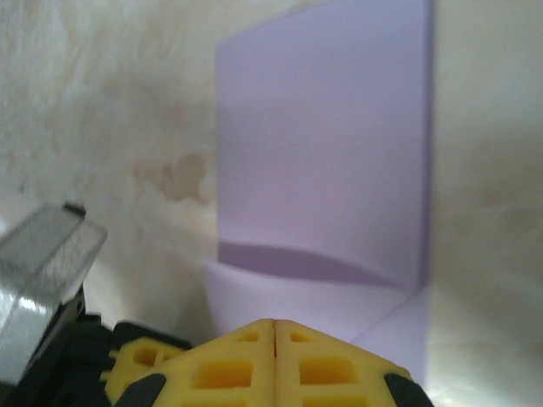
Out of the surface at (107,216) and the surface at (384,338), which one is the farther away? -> The surface at (107,216).
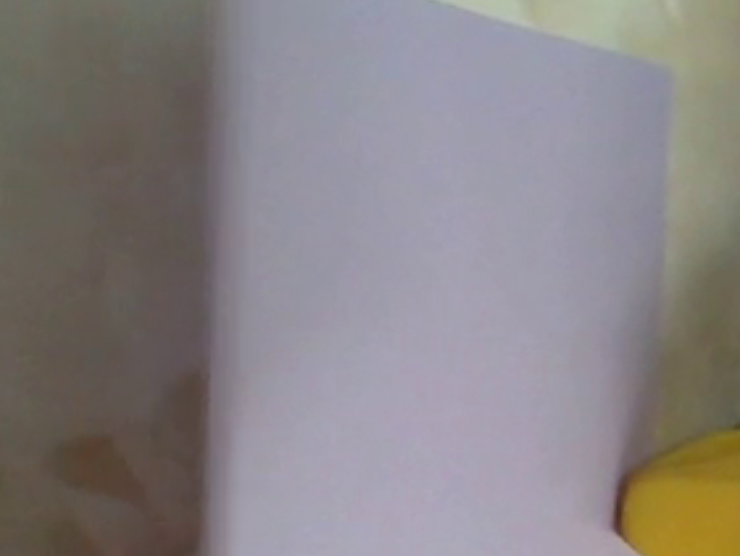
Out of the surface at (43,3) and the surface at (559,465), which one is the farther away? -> The surface at (559,465).
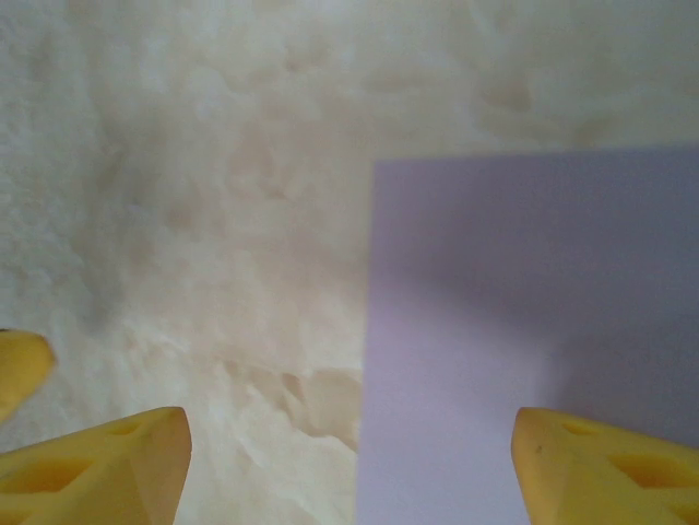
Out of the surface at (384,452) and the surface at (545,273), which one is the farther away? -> The surface at (384,452).
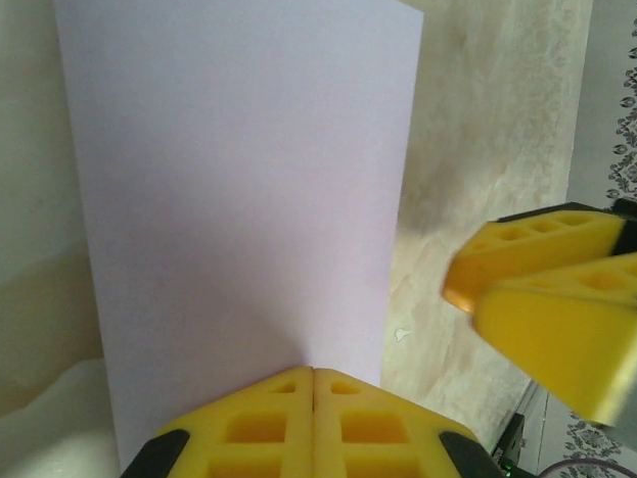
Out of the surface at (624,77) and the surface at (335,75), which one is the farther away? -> The surface at (624,77).
